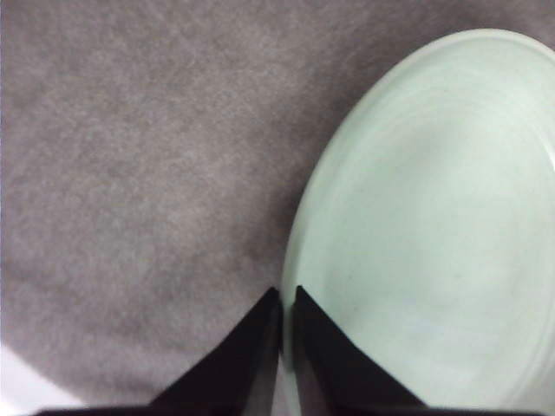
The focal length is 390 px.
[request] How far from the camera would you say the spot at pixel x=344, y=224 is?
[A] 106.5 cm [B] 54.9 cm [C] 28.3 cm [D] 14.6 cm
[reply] [D] 14.6 cm
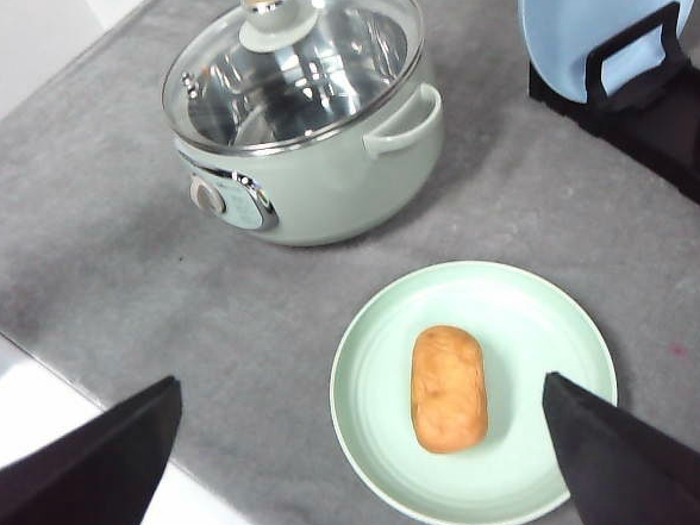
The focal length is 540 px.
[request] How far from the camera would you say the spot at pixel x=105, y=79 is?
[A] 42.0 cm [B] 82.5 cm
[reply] [B] 82.5 cm
